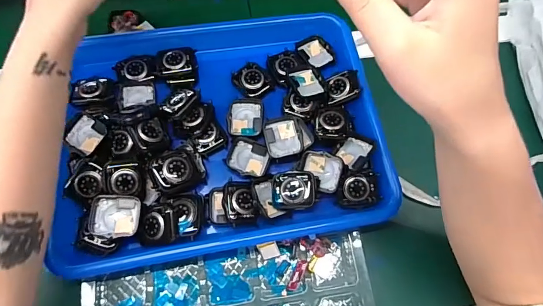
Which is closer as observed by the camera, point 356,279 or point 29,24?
point 29,24

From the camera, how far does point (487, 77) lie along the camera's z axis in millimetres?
182

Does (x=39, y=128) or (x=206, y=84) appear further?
(x=206, y=84)

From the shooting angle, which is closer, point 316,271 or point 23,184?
point 23,184

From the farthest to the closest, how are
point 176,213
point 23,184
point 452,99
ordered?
point 176,213
point 23,184
point 452,99

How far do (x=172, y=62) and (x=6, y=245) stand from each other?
0.744ft

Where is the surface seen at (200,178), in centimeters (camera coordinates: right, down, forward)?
(-6.8, 2.5, 35.9)

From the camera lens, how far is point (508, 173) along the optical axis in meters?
0.215

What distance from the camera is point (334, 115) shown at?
1.249ft

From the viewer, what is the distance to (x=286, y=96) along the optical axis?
1.323 ft

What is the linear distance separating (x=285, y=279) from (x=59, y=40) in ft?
0.915

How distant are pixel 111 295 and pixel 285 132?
22.5 centimetres

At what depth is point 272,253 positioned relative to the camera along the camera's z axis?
0.357 metres

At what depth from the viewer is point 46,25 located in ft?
0.873

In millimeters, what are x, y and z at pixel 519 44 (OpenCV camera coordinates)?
(304, -133, 454)

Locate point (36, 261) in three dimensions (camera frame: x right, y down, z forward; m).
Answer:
(-0.172, 0.079, 0.275)

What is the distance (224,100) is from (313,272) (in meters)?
0.200

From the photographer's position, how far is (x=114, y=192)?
0.340m

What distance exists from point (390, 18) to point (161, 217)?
0.252m

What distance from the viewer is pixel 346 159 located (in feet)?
1.228

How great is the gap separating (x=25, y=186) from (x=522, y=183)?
331 mm

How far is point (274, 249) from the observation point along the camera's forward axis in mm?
357

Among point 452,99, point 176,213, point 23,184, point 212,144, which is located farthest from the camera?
point 212,144
